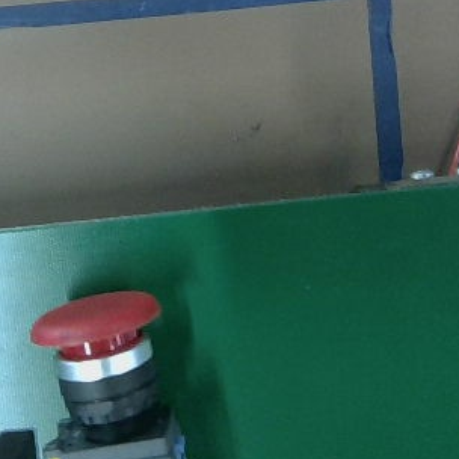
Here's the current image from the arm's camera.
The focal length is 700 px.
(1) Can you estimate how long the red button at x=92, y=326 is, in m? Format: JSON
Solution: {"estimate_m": 0.039}
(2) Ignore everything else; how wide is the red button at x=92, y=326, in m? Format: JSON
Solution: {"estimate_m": 0.019}
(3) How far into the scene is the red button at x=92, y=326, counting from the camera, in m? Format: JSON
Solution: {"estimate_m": 0.208}
